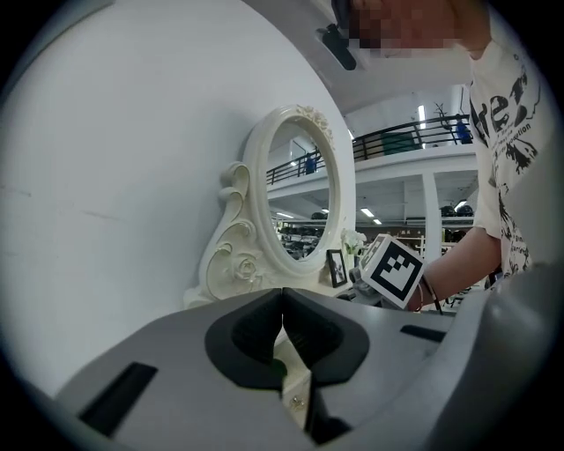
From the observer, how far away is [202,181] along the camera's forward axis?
263 millimetres

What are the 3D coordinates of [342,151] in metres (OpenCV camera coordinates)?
(0.405, -0.487, 0.776)

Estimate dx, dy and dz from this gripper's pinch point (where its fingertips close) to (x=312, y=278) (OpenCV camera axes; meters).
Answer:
(0.112, 0.160, 0.378)

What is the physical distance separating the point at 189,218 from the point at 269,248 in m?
0.199

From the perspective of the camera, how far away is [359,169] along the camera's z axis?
8.480 ft

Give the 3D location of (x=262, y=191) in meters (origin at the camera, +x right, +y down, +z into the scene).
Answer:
(-0.046, -0.079, 0.314)

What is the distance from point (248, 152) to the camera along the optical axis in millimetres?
302

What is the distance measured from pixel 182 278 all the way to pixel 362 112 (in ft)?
16.821

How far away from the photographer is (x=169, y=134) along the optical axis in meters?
0.203

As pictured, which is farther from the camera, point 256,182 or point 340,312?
point 256,182

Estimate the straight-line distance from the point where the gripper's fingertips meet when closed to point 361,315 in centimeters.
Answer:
6.3

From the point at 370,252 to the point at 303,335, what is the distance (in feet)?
0.510

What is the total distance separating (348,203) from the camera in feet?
2.562

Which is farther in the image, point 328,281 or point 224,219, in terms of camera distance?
point 328,281

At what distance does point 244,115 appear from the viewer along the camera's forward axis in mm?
314

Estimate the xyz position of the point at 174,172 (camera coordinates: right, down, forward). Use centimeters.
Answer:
(-22.1, -10.8, 22.3)

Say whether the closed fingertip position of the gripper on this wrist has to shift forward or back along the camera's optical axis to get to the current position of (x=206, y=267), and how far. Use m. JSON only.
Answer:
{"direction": "forward", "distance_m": 0.123}

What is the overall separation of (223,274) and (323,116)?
73.4cm

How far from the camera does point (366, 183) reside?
2.676 meters

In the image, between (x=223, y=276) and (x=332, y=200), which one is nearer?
(x=223, y=276)

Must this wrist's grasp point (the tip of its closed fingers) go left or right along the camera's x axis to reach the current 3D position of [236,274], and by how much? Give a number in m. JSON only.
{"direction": "left", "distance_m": 0.102}

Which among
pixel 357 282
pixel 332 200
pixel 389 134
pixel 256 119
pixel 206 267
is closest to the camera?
pixel 357 282

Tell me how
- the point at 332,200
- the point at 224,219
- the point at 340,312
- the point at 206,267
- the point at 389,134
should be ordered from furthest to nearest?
the point at 389,134 > the point at 332,200 > the point at 224,219 > the point at 206,267 > the point at 340,312

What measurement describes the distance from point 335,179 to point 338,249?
368 millimetres

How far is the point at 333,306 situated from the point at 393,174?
125.77 inches

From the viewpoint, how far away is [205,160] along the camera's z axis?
0.865ft

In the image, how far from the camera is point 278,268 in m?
0.363
